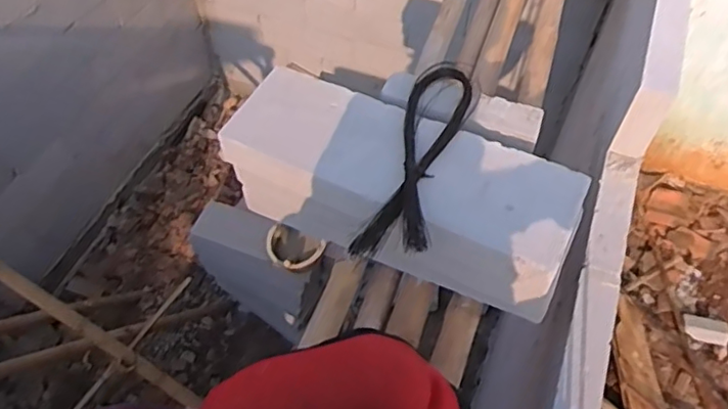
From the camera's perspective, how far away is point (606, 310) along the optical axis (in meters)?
1.15

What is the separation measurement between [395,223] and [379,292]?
272mm

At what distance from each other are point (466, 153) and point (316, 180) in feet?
0.85

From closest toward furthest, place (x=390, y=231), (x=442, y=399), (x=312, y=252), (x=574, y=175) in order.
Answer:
(x=442, y=399), (x=390, y=231), (x=574, y=175), (x=312, y=252)

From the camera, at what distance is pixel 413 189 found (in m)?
0.96

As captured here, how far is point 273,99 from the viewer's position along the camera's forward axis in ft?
3.66

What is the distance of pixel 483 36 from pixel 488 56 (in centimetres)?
9.2

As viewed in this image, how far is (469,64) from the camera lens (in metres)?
1.57

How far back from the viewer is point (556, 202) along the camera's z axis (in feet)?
3.16

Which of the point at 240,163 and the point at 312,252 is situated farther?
the point at 312,252

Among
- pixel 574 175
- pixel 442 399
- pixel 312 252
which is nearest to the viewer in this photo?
pixel 442 399

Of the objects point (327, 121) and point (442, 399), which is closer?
point (442, 399)

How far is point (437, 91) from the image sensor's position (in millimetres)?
1141

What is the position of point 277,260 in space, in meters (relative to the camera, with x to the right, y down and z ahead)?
(-0.421, 0.272, 2.913)

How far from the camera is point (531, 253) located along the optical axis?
91.1 cm

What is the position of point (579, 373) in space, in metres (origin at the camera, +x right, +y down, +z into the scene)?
(0.393, 0.309, 1.091)

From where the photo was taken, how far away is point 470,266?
37.43 inches

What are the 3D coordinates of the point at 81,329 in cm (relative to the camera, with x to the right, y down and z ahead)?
(-106.5, 47.2, 225.2)

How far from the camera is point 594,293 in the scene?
3.833 ft

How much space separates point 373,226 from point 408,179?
0.356ft

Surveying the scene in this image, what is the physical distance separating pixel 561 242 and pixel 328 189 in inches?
15.24

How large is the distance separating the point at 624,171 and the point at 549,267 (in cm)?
56.2

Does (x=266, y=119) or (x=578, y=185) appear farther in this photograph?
(x=266, y=119)
